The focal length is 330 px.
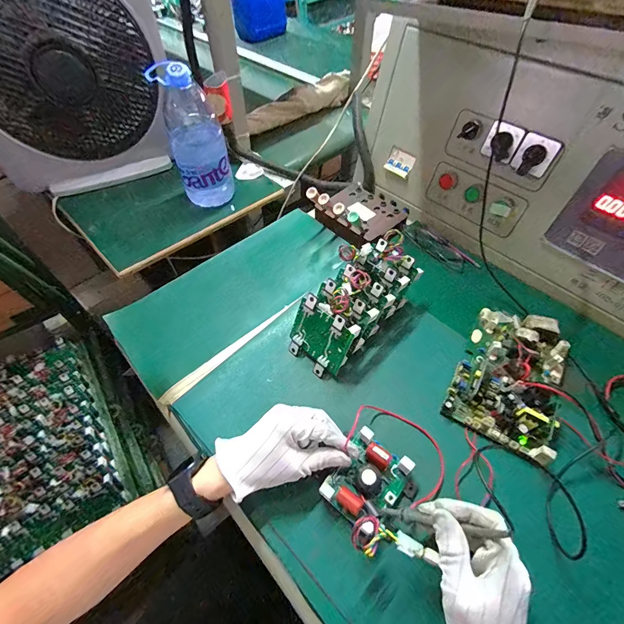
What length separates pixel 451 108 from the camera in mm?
532

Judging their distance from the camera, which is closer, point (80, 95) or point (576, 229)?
point (576, 229)

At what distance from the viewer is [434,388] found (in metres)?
0.45

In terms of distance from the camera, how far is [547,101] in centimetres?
45.5

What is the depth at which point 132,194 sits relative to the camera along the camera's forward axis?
0.77 metres

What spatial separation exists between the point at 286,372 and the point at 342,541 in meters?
0.20

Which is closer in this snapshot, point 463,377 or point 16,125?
point 463,377

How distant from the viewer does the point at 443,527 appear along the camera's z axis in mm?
300

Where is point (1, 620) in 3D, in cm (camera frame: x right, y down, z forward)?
(-27.5, 27.3, 29.6)

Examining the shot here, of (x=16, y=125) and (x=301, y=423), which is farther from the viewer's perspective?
(x=16, y=125)

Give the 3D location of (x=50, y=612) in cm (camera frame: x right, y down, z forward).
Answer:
(-24.4, 28.1, 31.2)

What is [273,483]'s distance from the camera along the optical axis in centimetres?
34.6

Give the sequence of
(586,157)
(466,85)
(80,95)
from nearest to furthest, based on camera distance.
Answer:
(586,157)
(466,85)
(80,95)

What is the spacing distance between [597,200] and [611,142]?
0.07 m

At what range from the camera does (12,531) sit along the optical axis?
59.6 centimetres

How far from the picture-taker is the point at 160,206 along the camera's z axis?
755 millimetres

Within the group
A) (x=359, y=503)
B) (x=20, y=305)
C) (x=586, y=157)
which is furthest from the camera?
(x=20, y=305)

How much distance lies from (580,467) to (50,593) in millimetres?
562

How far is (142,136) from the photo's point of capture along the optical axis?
780mm

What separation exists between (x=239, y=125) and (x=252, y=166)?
143 mm

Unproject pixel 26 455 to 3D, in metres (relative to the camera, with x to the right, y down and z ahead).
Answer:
(-0.571, 0.288, 0.669)

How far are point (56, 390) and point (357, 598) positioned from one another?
2.520 ft

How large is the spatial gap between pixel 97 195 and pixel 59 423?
0.51 m
